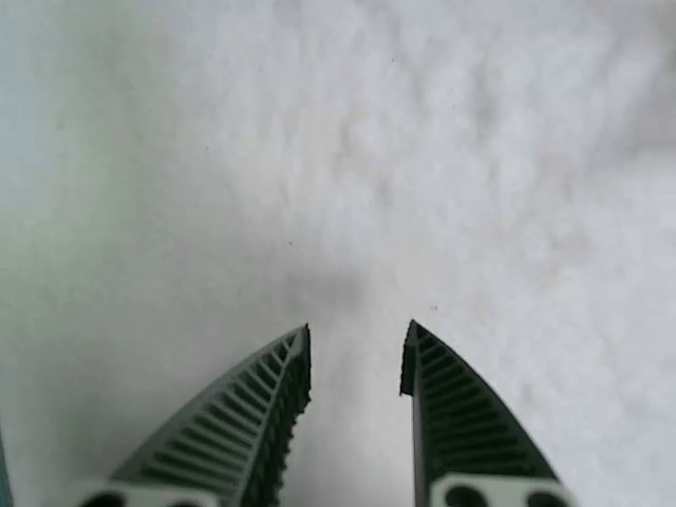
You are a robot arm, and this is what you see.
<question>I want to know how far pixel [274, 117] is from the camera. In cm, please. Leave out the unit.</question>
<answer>15.1</answer>
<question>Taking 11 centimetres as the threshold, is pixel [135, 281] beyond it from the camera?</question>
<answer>Yes.</answer>
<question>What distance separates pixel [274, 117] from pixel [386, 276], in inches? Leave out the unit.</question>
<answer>2.4</answer>
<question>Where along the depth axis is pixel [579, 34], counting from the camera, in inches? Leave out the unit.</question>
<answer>5.2</answer>
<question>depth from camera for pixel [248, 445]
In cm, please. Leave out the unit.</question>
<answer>8.8</answer>
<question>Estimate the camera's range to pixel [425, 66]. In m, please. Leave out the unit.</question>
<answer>0.142</answer>
